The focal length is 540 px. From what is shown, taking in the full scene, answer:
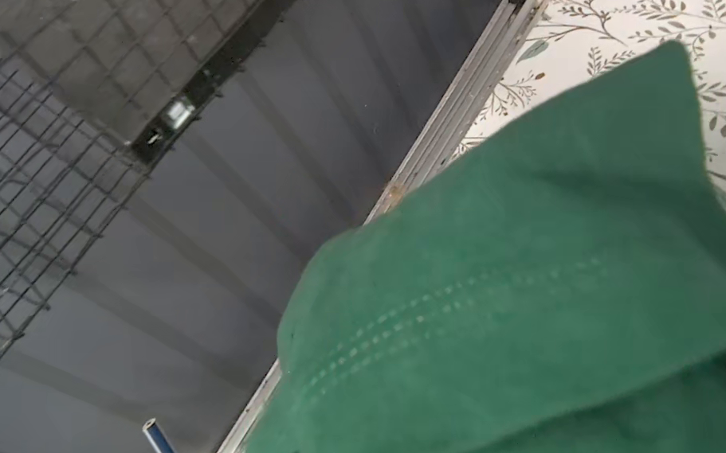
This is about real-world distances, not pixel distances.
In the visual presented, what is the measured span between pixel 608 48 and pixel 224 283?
365 mm

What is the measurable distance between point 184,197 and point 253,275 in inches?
3.92

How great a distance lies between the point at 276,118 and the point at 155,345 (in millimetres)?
183

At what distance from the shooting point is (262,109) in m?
0.398

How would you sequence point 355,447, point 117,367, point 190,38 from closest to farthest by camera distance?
point 355,447 < point 190,38 < point 117,367

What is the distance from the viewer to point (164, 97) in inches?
6.85

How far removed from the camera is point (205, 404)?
45.3 centimetres

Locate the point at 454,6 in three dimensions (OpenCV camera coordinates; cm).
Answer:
(9.2, -21.2, 54.0)

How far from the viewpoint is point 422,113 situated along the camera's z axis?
1.814 feet

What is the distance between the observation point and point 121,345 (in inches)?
14.68

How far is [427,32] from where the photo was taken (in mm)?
519

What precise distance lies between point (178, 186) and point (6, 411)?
0.167m

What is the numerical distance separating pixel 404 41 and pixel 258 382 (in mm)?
324

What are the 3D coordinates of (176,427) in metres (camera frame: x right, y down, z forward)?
(-0.152, 0.150, 0.436)

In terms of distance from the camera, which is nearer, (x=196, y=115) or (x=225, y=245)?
(x=196, y=115)

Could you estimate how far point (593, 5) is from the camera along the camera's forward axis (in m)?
0.483

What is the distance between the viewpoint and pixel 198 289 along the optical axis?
408mm

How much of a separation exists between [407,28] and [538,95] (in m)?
0.132

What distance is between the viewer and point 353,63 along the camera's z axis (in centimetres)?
45.6

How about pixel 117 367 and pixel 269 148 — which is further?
pixel 269 148

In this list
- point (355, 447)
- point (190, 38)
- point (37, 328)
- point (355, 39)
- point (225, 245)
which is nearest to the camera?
point (355, 447)

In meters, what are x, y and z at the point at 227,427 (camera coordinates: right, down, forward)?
(-0.122, 0.164, 0.483)

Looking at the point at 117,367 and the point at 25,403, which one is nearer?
the point at 25,403
